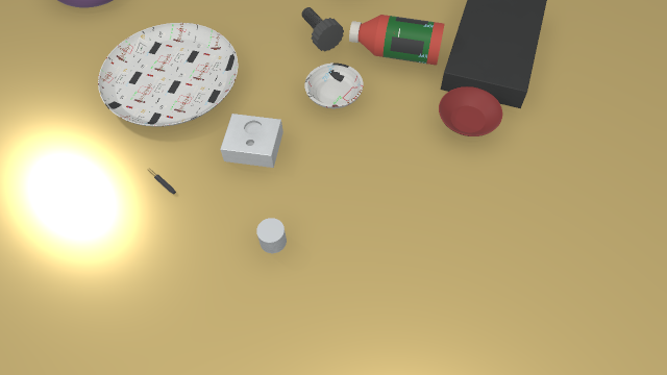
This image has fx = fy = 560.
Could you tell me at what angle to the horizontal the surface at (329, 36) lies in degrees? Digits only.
90
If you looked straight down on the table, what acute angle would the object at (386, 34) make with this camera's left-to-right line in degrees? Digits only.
13
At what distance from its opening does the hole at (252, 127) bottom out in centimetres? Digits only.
0.4
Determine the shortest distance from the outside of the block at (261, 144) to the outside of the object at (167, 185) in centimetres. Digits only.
7.5
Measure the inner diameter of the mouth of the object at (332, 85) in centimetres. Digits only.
7.5
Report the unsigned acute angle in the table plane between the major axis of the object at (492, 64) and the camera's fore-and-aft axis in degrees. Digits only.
21
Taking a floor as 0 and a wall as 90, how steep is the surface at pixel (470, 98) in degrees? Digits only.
40
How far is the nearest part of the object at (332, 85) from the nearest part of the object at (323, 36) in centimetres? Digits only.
3.7
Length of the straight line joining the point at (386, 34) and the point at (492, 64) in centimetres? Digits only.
15.6
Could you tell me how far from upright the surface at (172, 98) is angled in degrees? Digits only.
90
